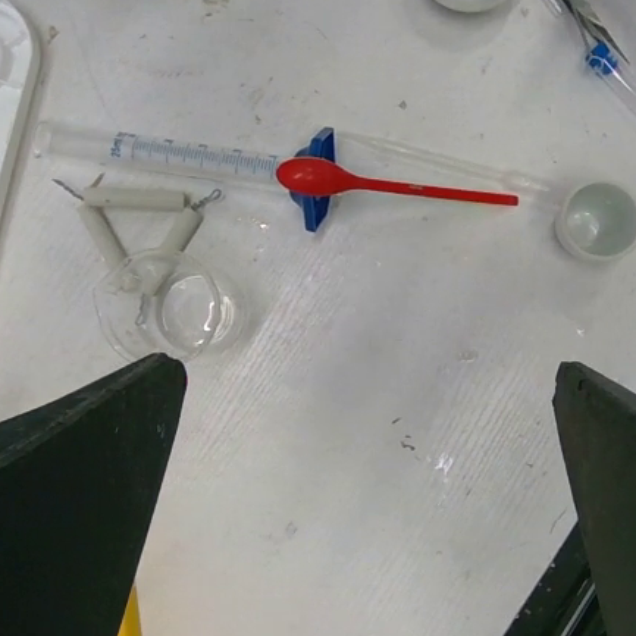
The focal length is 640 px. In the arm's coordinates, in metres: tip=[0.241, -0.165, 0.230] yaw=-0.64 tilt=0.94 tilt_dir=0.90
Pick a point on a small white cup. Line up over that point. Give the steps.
Small white cup: pixel (600, 215)
Spot straight below the gripper: (365, 350)
Gap right in the picture ≈ 0.138 m
Gap up in the picture ≈ 0.081 m
Picture right, in the arm's axes = (cos(yaw), sin(yaw)) = (cos(-0.64), sin(-0.64)) = (0.802, -0.597)
Picture up, in the arm's axes = (-sin(yaw), cos(yaw)) = (0.597, 0.802)
Move = gap right × picture right + gap up × picture up = 0.138 × (0.802, -0.597) + 0.081 × (0.597, 0.802) = (0.159, -0.017) m
Target = tip + move = (0.241, -0.165) + (0.159, -0.017) = (0.400, -0.182) m
Length of the move = √(0.159² + (-0.017)²) = 0.160 m
Lined up to begin with (within 0.02 m)? 0.160 ≥ 0.02, so no
